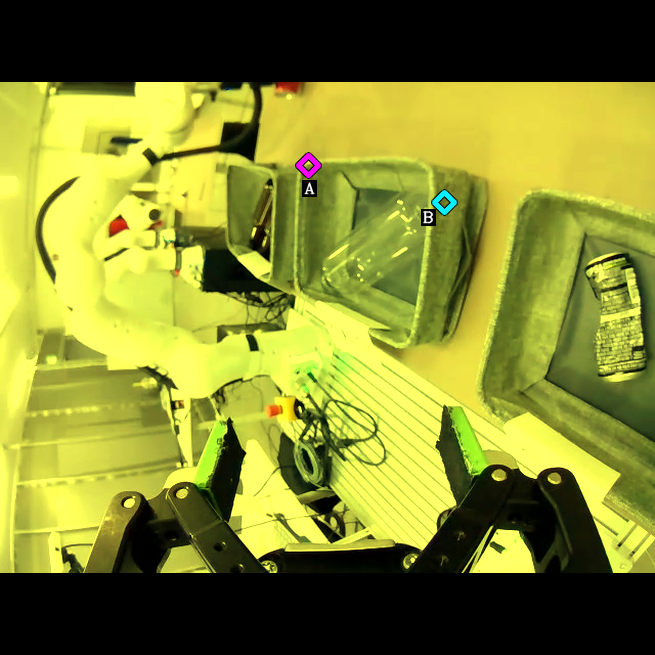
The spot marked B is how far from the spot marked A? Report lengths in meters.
0.262
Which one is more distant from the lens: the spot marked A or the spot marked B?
spot marked A
